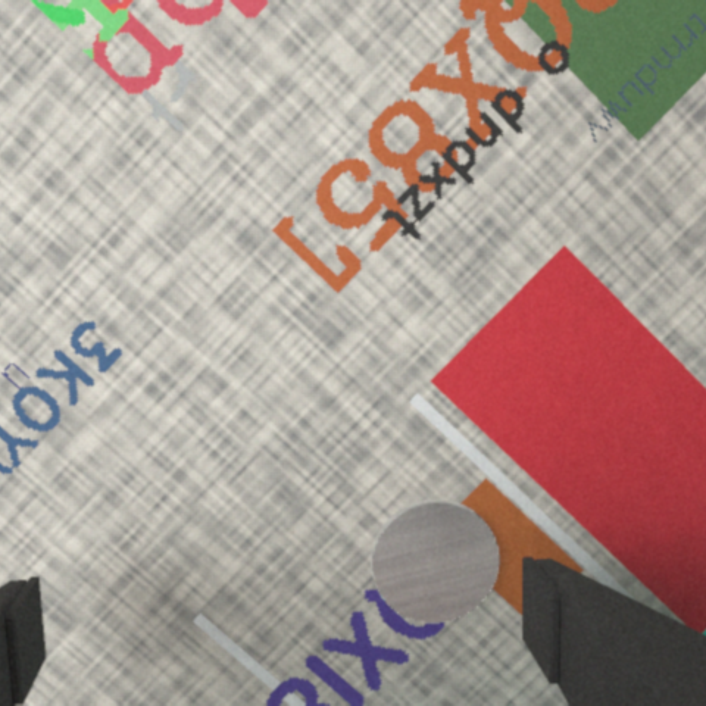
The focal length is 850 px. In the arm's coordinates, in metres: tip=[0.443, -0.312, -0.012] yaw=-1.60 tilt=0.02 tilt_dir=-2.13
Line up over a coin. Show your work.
Coin: pixel (434, 561)
Spot straight below the gripper: (277, 551)
Offset right in the picture: about 0.031 m
Offset up in the picture: about -0.003 m
Picture right, in the arm's axes = (cos(yaw), sin(yaw)) = (cos(-1.60), sin(-1.60)) = (-0.029, -1.000)
Picture up, in the arm's axes = (-sin(yaw), cos(yaw)) = (1.000, -0.029)
Move = offset right * picture right + offset up * picture up = 0.031 * (-0.029, -1.000) + (-0.003) * (1.000, -0.029) = (-0.004, -0.031) m
New position = tip + move = (0.443, -0.312) + (-0.004, -0.031) = (0.439, -0.343) m
Distance to move = sqrt((-0.004)^2 + (-0.031)^2) = 0.031 m
Lined up to begin with (within 0.02 m)? 0.031 >= 0.02, so no
